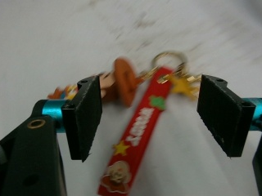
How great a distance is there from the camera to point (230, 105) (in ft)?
0.252

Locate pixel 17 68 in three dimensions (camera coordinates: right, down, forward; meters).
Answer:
(-0.113, -0.030, 0.179)

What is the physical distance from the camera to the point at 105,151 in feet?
0.439

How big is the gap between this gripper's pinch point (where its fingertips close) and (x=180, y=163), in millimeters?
47

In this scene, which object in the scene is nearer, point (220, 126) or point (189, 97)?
point (220, 126)

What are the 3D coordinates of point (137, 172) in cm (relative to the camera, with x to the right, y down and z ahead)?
(0.5, 5.2, 12.4)

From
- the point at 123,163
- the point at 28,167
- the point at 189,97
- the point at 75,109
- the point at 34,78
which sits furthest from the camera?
the point at 34,78

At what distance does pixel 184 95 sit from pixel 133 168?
2.78 inches

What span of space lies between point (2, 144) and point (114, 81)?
96 millimetres

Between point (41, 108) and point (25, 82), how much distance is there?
110 mm

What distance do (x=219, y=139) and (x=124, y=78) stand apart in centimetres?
8.7

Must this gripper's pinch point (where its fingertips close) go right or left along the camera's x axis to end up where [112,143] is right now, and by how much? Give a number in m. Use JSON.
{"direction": "left", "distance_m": 0.026}

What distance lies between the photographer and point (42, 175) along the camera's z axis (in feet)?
0.161

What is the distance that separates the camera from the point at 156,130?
136mm

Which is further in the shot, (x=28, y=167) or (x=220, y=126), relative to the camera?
(x=220, y=126)

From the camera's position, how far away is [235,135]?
7.4 cm

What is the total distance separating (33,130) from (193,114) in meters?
0.113

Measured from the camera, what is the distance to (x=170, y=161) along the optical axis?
12.5 cm

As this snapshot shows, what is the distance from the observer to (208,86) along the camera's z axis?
0.304 feet

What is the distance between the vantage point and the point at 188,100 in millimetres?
145

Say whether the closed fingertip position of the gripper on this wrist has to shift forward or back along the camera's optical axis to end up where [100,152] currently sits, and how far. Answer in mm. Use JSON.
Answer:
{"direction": "forward", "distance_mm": 22}

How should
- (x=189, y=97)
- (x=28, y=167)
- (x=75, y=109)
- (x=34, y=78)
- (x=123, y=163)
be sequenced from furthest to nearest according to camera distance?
(x=34, y=78) → (x=189, y=97) → (x=123, y=163) → (x=75, y=109) → (x=28, y=167)

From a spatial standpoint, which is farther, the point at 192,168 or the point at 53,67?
the point at 53,67

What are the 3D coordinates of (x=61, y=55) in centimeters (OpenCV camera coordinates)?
(-6.9, -4.2, 17.9)

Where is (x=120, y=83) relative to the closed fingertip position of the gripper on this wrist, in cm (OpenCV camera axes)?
(-2.0, -1.8, 3.2)

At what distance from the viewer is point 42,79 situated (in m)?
0.170
